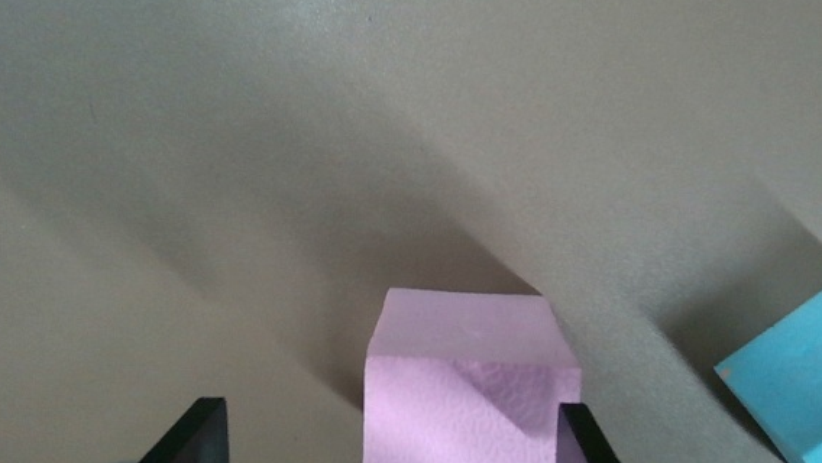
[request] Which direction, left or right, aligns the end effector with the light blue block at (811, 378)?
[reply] Right.
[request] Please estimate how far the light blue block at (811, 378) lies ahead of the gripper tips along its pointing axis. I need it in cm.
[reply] 1.5cm.
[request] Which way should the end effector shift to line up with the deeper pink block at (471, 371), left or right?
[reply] Right.
